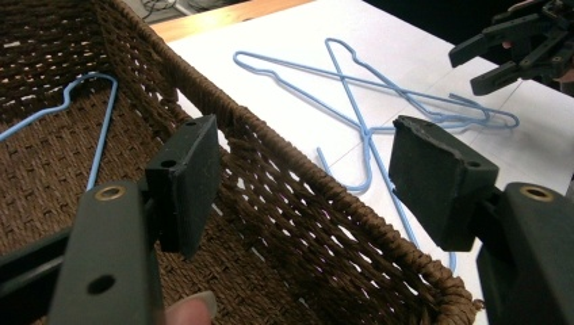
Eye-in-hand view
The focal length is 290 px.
The camera's distance to pixel (571, 113) comes out to 0.445 m.
Pixel (293, 282) lies at roughly 0.219 m from the camera.
Pixel (436, 68) has a depth from the camera of 0.481 m.
The distance between the lens and pixel (367, 56) is 0.474 m.
In this image, the depth of pixel (318, 44) is roughly 0.478 m.
Out of pixel (99, 213) and pixel (27, 194), closest to the camera is pixel (99, 213).
The straight-line distance between pixel (318, 44) and pixel (571, 113) is 0.402 m.
